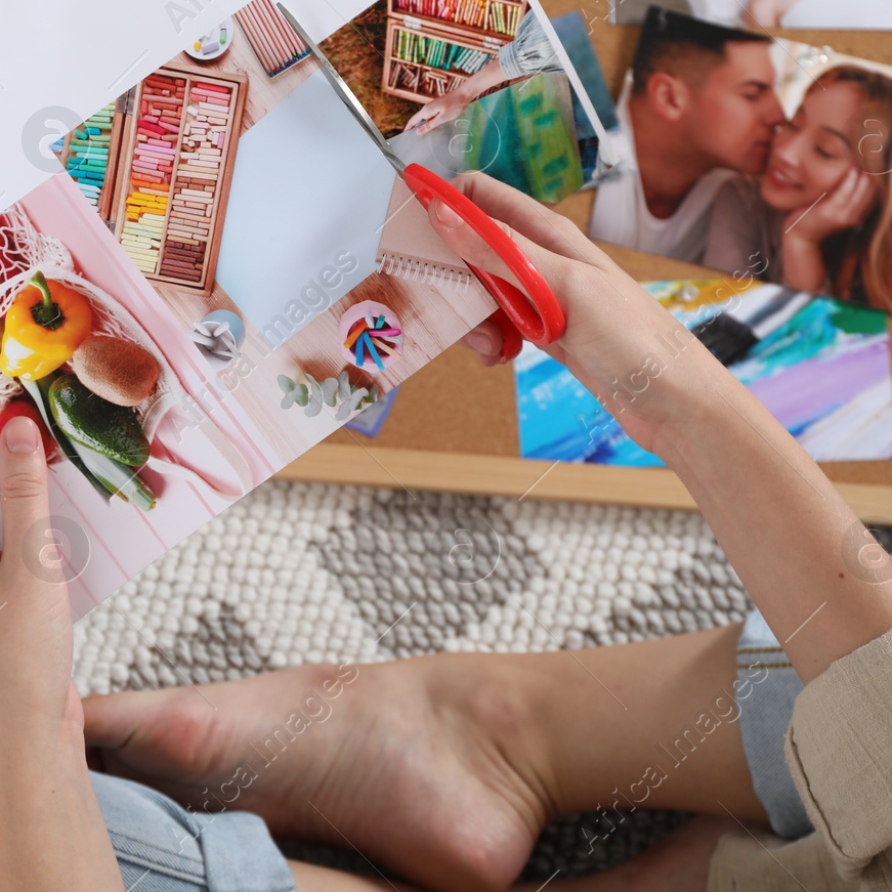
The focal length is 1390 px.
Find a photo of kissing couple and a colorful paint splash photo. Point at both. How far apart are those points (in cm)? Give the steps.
Photo of kissing couple: at (798, 165), depth ≈ 65.9 cm
Colorful paint splash photo: at (760, 350), depth ≈ 66.5 cm
Difference across the image ≈ 8.9 cm
Depth difference = 66.5 - 65.9 = 0.6 cm
Distance = √(difference across the image² + depth difference²) = √(8.9² + 0.6²) = 8.9 cm
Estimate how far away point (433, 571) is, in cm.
67.7
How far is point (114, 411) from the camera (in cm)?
55.1
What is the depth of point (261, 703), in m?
0.64
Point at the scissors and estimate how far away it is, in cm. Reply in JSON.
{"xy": [429, 187], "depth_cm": 52.3}
